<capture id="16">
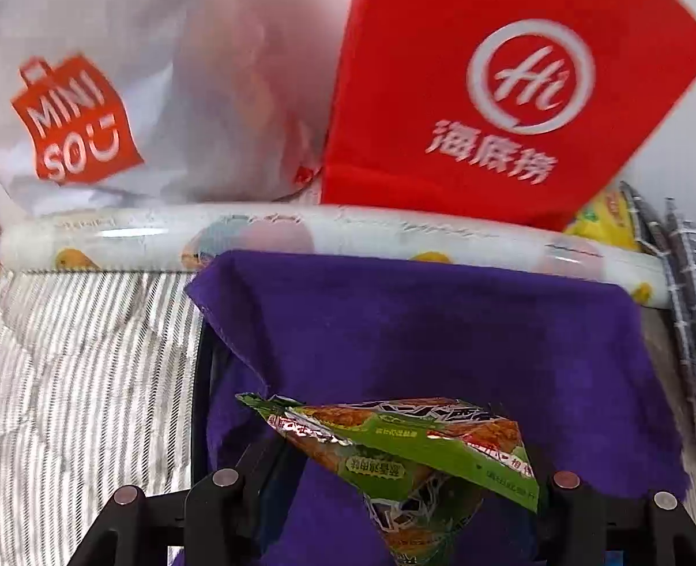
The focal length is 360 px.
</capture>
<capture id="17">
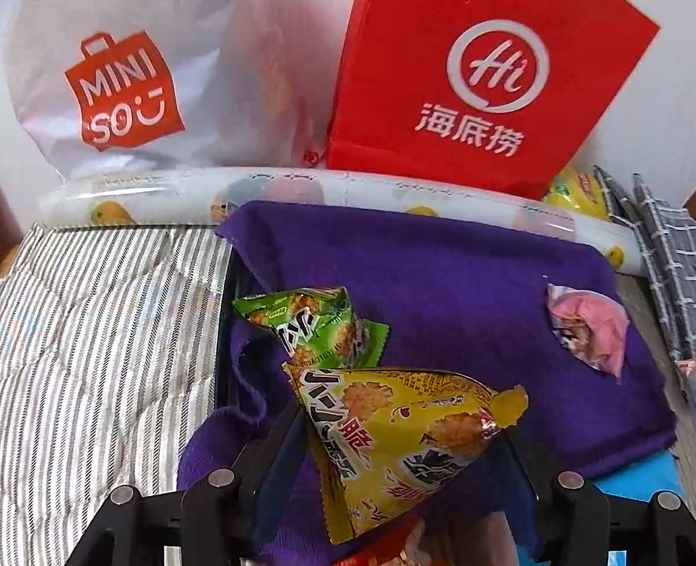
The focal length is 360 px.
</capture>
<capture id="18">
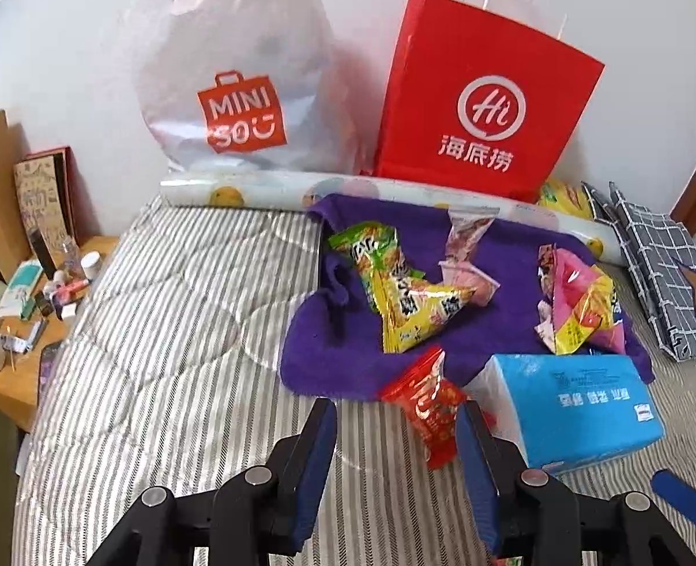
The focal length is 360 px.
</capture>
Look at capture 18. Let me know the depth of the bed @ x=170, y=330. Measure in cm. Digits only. 27.4
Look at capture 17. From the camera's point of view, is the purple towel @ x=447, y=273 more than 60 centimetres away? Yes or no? no
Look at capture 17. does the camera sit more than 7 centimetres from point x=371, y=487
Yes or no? yes
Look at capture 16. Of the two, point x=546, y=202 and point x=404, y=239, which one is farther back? point x=546, y=202
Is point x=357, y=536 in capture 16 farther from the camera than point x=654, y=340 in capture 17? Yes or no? no
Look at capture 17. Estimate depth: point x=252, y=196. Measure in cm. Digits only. 24.3
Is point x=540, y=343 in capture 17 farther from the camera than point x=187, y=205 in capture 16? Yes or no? yes
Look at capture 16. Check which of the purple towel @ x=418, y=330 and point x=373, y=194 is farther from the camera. point x=373, y=194
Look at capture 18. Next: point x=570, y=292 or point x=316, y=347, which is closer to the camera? point x=316, y=347
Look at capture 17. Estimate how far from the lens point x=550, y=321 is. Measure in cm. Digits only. 26.5
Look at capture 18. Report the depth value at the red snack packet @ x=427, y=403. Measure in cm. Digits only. 21.9
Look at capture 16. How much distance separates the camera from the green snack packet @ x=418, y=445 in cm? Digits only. 7.3
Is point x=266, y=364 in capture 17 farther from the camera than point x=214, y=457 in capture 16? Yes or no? yes
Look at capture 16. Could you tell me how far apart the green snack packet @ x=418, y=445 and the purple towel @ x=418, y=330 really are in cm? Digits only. 15.8
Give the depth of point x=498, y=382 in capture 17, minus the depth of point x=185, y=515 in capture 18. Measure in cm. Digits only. 15.6
